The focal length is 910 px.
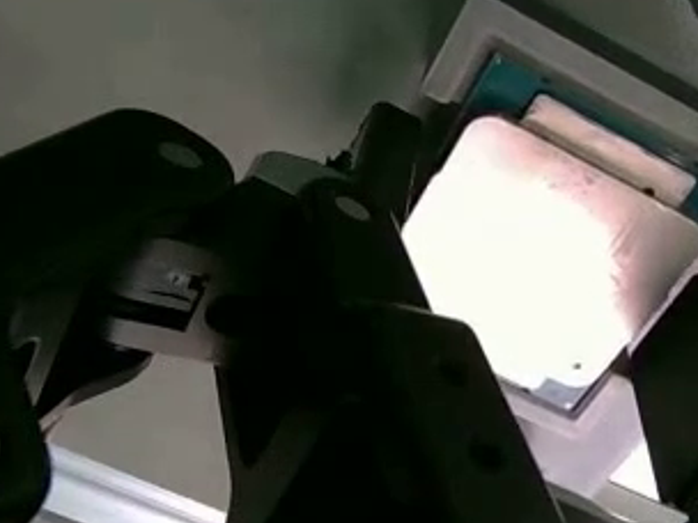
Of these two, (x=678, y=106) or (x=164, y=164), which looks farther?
(x=678, y=106)

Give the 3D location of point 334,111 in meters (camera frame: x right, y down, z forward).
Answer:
(-0.002, -0.025, 0.154)

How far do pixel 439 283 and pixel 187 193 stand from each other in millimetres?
53

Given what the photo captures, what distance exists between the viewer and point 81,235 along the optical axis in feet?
0.314

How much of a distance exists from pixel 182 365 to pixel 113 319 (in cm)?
8.0

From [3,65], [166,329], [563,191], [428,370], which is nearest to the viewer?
[428,370]

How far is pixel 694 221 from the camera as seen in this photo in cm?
13.6

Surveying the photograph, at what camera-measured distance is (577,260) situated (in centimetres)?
14.2

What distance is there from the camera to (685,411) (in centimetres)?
13.9

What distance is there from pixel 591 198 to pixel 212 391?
0.304ft

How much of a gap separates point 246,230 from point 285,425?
25 millimetres

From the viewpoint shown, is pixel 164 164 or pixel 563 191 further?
pixel 563 191

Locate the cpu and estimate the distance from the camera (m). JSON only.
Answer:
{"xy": [554, 239], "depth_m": 0.141}

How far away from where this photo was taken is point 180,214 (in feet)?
0.353

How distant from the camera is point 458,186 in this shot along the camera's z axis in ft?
0.458

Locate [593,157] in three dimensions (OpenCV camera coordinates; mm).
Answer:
(37, -16, 135)

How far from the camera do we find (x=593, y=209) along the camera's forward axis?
5.41 inches

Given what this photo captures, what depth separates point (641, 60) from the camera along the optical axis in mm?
137
